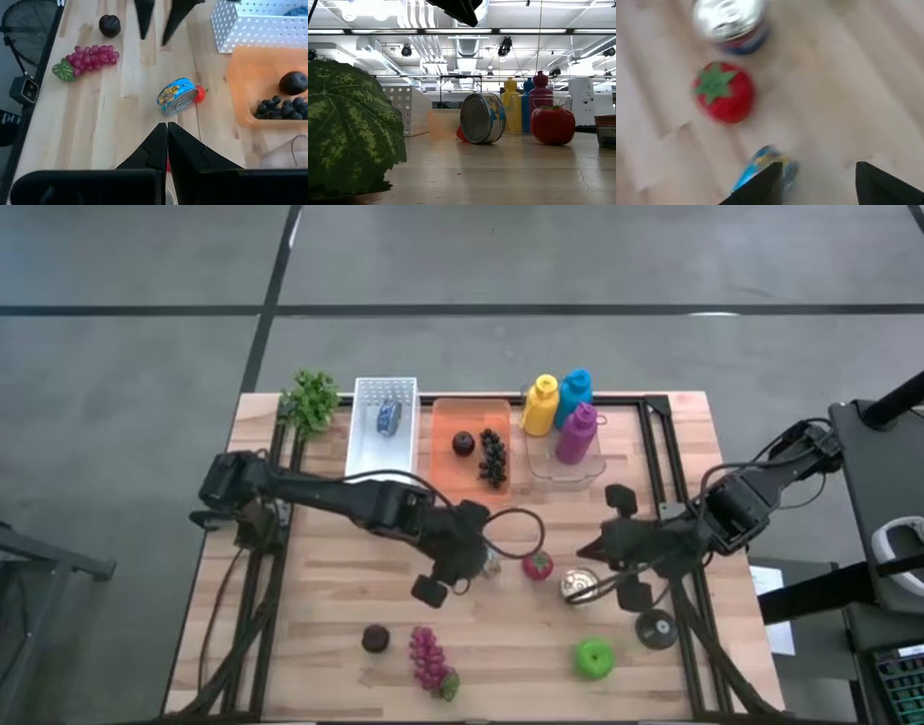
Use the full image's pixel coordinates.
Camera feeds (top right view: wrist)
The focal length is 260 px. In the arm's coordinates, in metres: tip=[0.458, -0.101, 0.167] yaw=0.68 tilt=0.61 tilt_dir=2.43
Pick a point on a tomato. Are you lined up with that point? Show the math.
Tomato: at (724, 92)
Going straight down, the gripper lands at: (827, 185)
Error right in the picture ≈ -0.097 m
Error up in the picture ≈ 0.086 m
Picture right, in the arm's axes = (cos(yaw), sin(yaw)) = (cos(0.68), sin(0.68)) = (0.778, 0.629)
Picture up, in the arm's axes = (-sin(yaw), cos(yaw)) = (-0.629, 0.778)
Move = error right × picture right + error up × picture up = -0.097 × (0.778, 0.629) + 0.086 × (-0.629, 0.778) = (-0.130, 0.006) m
Target = tip + move = (0.458, -0.101) + (-0.130, 0.006) = (0.328, -0.095) m
Distance to move = √((-0.130)² + 0.006²) = 0.130 m
Lined up (within 0.02 m)? 0.130 ≥ 0.02, so no
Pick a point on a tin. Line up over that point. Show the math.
Tin: at (729, 14)
Going straight down, the gripper lands at: (827, 185)
Error right in the picture ≈ -0.104 m
Error up in the picture ≈ 0.188 m
Picture right, in the arm's axes = (cos(yaw), sin(yaw)) = (cos(0.68), sin(0.68)) = (0.778, 0.629)
Picture up, in the arm's axes = (-sin(yaw), cos(yaw)) = (-0.629, 0.778)
Move = error right × picture right + error up × picture up = -0.104 × (0.778, 0.629) + 0.188 × (-0.629, 0.778) = (-0.199, 0.081) m
Target = tip + move = (0.458, -0.101) + (-0.199, 0.081) = (0.259, -0.020) m
Distance to move = √((-0.199)² + 0.081²) = 0.215 m
Lined up to begin with (within 0.02 m)? 0.215 ≥ 0.02, so no
